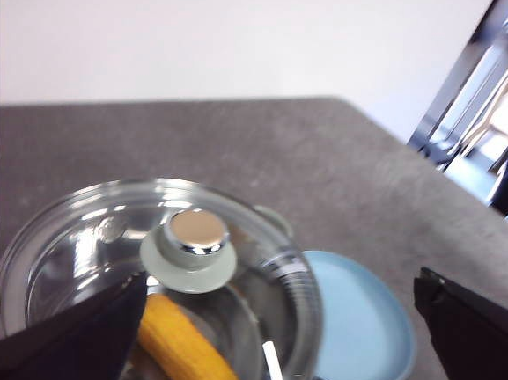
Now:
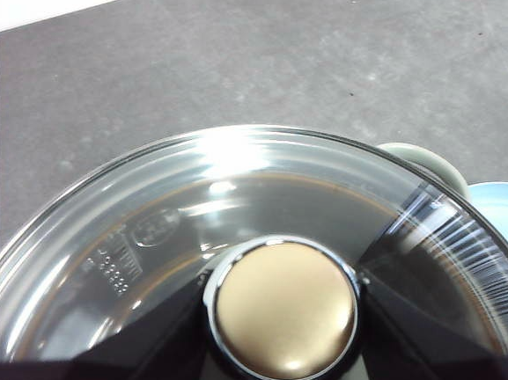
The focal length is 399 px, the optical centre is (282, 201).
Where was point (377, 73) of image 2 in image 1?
[257, 182]
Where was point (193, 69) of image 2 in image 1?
[129, 157]
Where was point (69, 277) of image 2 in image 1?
[69, 233]
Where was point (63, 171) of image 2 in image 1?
[22, 206]
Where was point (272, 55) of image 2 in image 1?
[188, 159]
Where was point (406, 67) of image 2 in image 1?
[277, 181]
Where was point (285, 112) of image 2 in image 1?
hidden
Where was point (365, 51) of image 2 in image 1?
[251, 168]
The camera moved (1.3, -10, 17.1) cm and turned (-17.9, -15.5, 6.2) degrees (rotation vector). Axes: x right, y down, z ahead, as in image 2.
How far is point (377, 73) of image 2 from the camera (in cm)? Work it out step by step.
Same point in image 1: (257, 182)
Lens distortion: small
With the camera's turn undone = (257, 182) rotated by (17.9, 15.5, -6.2) degrees = (360, 45)
Parallax in y = 45 - 73 = -28 px
Pixels from centre = 45 - 201 = -156 px
Depth = (focal length × move down - pixels from centre × move ahead) / parallax = (399 × (-10) - (-156) × 17.1) / (-28) = (-3990 - (-2667.6)) / (-28) = -1322.4 / (-28) = 47.2 cm
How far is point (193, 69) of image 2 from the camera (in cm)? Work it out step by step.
Same point in image 1: (129, 157)
Lens distortion: small
With the camera's turn undone = (129, 157) rotated by (17.9, 15.5, -6.2) degrees = (226, 41)
Parallax in x = 226 - 193 = 33 px
Pixels from centre = 226 - 282 = -56 px
Depth = (focal length × move right - pixels from centre × move ahead) / parallax = (399 × 1.3 - (-56) × 17.1) / 33 = (518.7 - (-957.6)) / 33 = 1476.3 / 33 = 44.7 cm
